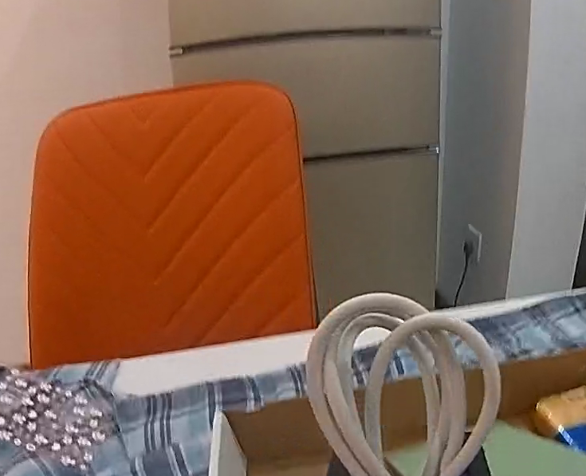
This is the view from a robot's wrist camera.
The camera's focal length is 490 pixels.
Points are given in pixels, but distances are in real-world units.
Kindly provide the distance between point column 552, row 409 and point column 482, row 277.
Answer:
119.7 cm
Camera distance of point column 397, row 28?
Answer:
87.9 cm
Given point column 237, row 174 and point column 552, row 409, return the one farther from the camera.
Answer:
Point column 237, row 174
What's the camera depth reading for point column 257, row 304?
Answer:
50.6 cm
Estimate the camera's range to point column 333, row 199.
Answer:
99.4 cm
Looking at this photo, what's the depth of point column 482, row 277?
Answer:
135.3 cm
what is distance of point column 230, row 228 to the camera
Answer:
50.7 cm
